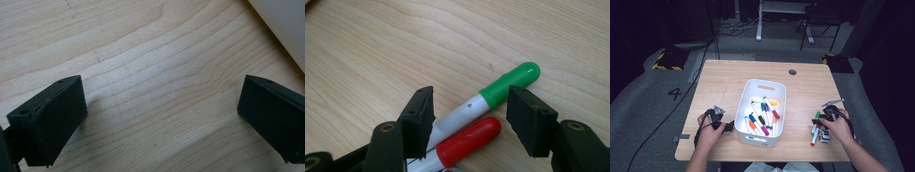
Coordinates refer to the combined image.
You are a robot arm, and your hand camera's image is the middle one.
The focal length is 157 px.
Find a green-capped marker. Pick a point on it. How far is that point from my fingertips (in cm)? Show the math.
Where the fingertips would meet: at (469, 98), depth ≈ 11.2 cm
Green-capped marker: at (506, 84), depth ≈ 11.2 cm
Ahead = object depth - fingertip depth = 11.2 - 11.2 = 0.0 cm
Right of the fingertips ≈ 2.7 cm
Down from the fingertips ≈ -1.0 cm
Total distance = √(ahead² + right² + down²) = √(0.0² + 2.7² + (-1.0)²) = 2.9 cm
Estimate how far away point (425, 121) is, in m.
0.075
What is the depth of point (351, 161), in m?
0.061
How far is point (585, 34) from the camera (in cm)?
12.8
